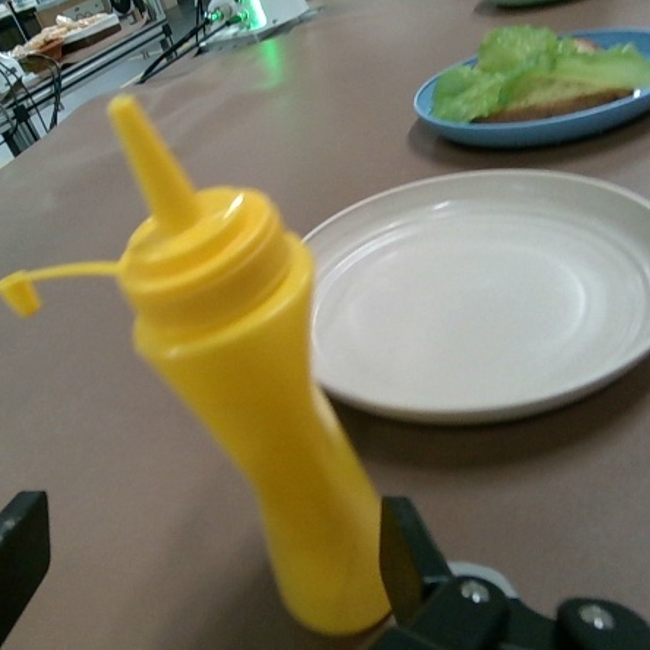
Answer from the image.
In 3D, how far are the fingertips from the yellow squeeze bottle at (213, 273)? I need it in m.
0.09m
